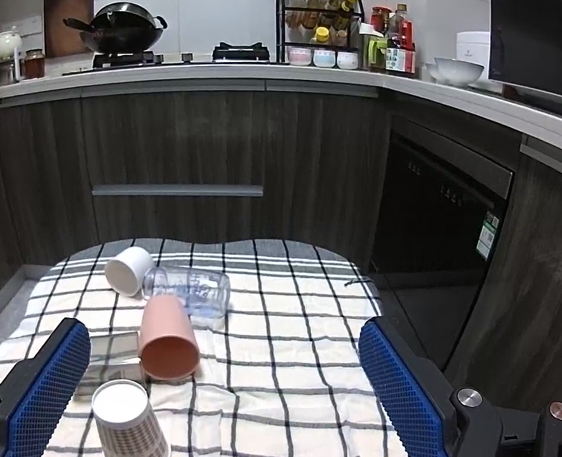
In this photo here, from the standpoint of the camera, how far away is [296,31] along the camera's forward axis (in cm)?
143.6

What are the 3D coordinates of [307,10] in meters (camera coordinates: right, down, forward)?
(0.137, -0.886, 1.308)

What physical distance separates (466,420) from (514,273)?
601 millimetres

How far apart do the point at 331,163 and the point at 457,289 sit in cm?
60.5

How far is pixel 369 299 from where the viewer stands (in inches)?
23.56

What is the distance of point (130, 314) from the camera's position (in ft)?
1.69

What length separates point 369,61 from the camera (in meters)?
1.21

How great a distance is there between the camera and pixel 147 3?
1359 millimetres

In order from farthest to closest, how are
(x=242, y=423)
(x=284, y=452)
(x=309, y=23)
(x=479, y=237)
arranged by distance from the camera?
(x=309, y=23)
(x=479, y=237)
(x=242, y=423)
(x=284, y=452)

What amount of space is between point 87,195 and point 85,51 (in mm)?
806

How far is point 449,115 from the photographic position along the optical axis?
2.488 ft

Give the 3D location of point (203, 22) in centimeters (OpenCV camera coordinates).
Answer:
(-32.1, -93.4, 143.4)

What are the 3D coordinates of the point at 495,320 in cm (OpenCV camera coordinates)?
(41.1, 17.0, 58.8)

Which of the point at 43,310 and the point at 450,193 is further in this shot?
the point at 450,193

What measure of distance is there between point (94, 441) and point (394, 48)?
1289 mm

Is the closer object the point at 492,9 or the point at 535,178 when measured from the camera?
the point at 535,178

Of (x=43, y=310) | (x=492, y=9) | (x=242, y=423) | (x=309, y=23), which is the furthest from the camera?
(x=309, y=23)

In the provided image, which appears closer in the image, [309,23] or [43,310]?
[43,310]

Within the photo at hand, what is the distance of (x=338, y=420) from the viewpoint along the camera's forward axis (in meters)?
0.38

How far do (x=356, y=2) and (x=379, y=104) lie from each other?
542mm

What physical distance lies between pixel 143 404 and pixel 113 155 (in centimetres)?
101.6

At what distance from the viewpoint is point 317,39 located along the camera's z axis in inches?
51.94

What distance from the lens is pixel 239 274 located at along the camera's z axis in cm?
64.3
